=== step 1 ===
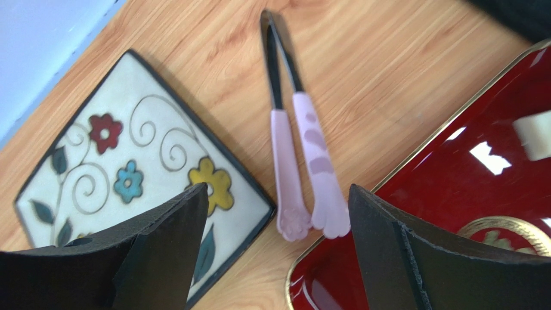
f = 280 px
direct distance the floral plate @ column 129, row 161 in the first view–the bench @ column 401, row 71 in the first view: 24.1 cm.
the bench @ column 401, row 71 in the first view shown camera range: 20.0 cm.
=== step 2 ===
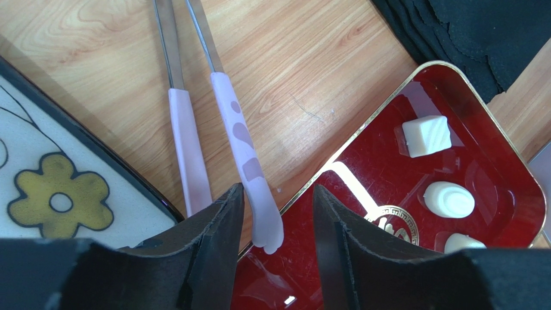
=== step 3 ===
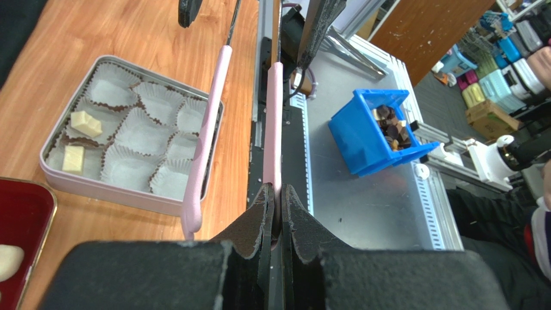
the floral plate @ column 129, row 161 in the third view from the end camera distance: 25.6 cm.
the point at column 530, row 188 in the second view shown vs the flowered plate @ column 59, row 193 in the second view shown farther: The point at column 530, row 188 in the second view shown.
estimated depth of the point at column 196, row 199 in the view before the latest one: 15.7 cm.
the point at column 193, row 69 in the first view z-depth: 25.9 cm.
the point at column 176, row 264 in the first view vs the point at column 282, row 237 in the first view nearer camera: The point at column 176, row 264 in the first view.
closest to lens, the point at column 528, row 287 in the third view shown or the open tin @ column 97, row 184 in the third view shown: The open tin @ column 97, row 184 in the third view shown.
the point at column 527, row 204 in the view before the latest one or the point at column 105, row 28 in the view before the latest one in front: The point at column 105, row 28 in the view before the latest one.
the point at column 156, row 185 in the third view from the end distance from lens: 24.4 cm.
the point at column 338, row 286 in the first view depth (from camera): 19.5 cm.
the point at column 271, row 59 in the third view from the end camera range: 23.3 cm.
